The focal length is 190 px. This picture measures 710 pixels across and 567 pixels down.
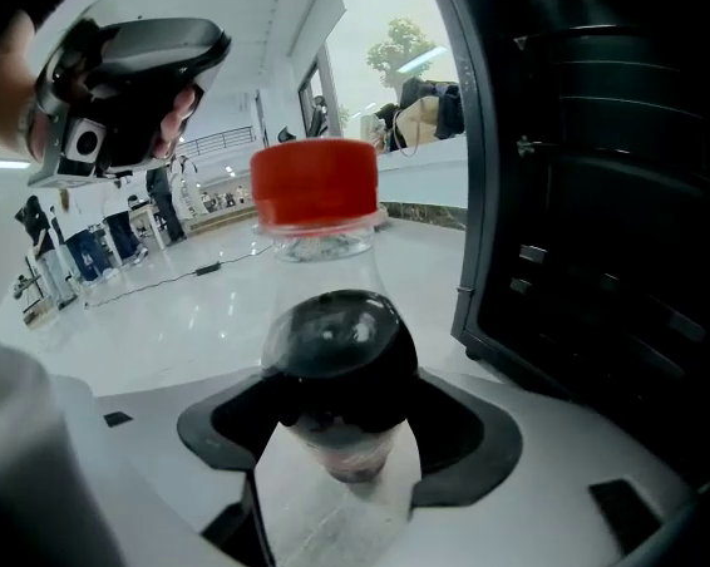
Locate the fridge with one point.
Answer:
[588, 202]

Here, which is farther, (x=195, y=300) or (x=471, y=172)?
(x=195, y=300)

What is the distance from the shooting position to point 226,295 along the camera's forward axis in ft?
1.696

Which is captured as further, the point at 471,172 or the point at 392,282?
the point at 392,282

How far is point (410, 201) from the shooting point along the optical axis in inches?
38.38

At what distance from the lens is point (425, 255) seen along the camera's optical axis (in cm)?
60.3

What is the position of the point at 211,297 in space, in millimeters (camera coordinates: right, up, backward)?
(-460, -52, -515)

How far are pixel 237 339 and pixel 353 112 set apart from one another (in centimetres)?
214.3

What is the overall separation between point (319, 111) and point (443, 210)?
58.78 inches

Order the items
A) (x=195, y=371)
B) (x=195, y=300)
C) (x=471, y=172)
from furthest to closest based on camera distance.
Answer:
(x=195, y=300) → (x=195, y=371) → (x=471, y=172)

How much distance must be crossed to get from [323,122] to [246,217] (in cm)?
215.3

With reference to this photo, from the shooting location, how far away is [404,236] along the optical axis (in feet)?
2.640

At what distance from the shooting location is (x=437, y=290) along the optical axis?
422 mm

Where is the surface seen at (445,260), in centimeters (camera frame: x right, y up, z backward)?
(28.0, 6.9, -55.5)

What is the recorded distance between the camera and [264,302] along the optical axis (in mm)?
457

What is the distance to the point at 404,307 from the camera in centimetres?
38.2

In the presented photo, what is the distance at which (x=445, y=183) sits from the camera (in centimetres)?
74.4

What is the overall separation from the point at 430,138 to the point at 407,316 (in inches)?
32.81
